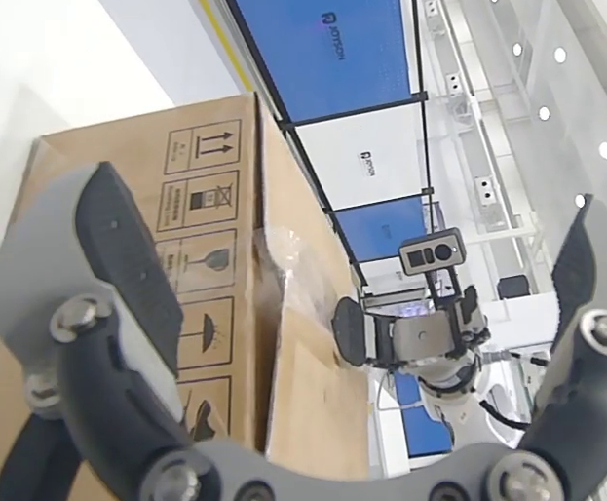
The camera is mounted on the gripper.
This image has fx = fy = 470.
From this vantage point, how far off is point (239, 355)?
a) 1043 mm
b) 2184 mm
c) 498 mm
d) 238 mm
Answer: d)
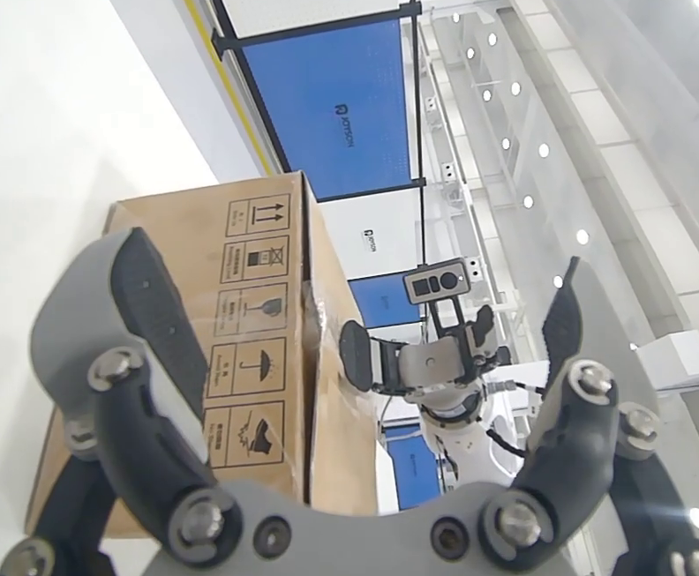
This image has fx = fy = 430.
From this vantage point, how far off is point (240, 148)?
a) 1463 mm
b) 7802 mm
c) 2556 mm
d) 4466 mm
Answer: c)
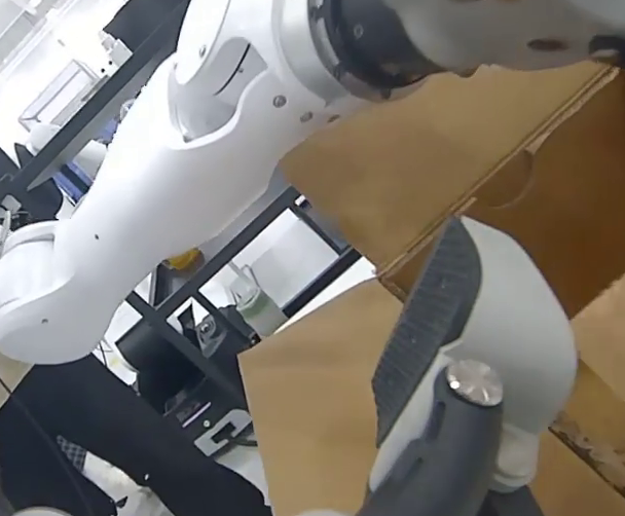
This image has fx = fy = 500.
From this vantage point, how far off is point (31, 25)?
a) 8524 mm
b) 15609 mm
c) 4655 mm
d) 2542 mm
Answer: c)
